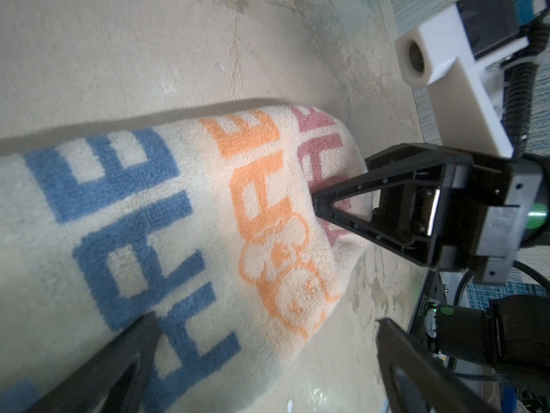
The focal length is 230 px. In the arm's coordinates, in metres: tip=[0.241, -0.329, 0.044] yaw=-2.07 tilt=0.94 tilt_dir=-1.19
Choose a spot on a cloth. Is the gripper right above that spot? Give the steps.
Cloth: at (166, 220)
Going straight down, the gripper lands at: (229, 320)
Gap right in the picture ≈ -0.035 m
Gap up in the picture ≈ 0.043 m
Picture right, in the arm's axes = (cos(yaw), sin(yaw)) = (cos(-2.07), sin(-2.07)) = (-0.479, -0.878)
Picture up, in the arm's axes = (-sin(yaw), cos(yaw)) = (0.878, -0.479)
Move = gap right × picture right + gap up × picture up = -0.035 × (-0.479, -0.878) + 0.043 × (0.878, -0.479) = (0.055, 0.010) m
New position = tip + move = (0.241, -0.329) + (0.055, 0.010) = (0.296, -0.319) m
Distance to move = √(0.055² + 0.010²) = 0.056 m
Lined up (within 0.02 m)? 0.056 ≥ 0.02, so no
